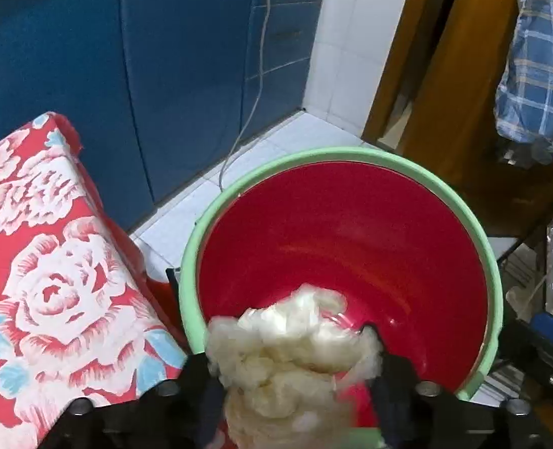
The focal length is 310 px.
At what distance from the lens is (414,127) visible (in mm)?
707

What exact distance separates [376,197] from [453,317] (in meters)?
0.14

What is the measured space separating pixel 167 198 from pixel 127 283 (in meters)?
0.77

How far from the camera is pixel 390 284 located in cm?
35.2

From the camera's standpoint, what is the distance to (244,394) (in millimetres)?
94

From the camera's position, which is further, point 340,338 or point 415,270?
point 415,270

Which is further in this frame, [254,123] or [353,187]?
[254,123]

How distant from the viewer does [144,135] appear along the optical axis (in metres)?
0.68

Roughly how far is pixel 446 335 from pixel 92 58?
27.08 inches

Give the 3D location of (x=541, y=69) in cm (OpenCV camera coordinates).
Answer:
(49.3, -31.7, 37.5)

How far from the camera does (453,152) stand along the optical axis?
2.184ft

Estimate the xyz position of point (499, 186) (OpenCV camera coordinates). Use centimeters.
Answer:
(64.1, -12.5, 73.2)

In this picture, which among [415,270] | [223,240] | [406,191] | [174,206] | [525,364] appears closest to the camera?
[525,364]

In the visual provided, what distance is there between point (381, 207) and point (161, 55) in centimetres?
58.1

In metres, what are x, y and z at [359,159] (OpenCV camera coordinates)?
(0.076, -0.062, 0.278)

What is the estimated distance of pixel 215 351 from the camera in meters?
0.10

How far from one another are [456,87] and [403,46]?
420 mm

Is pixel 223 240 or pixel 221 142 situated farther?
pixel 221 142

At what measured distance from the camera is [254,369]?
9.6 centimetres

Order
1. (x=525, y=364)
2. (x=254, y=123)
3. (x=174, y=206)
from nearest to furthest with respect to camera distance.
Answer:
(x=525, y=364)
(x=174, y=206)
(x=254, y=123)

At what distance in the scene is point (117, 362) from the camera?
135 mm

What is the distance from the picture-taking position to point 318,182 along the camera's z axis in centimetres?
29.2

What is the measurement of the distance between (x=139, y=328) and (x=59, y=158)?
19.2 cm
